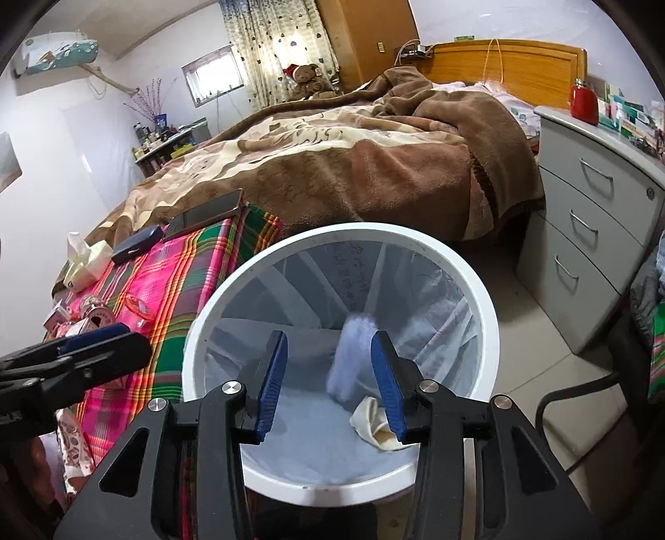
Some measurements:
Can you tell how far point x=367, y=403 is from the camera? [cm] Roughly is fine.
Approx. 25 centimetres.
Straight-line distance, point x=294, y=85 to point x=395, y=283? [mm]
Approx. 2578 millimetres.
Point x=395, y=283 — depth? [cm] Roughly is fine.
Approx. 26 centimetres.
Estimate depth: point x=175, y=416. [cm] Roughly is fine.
Approx. 6 centimetres.
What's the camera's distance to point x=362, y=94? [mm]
Approx. 1173 millimetres.
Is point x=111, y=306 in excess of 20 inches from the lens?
No.
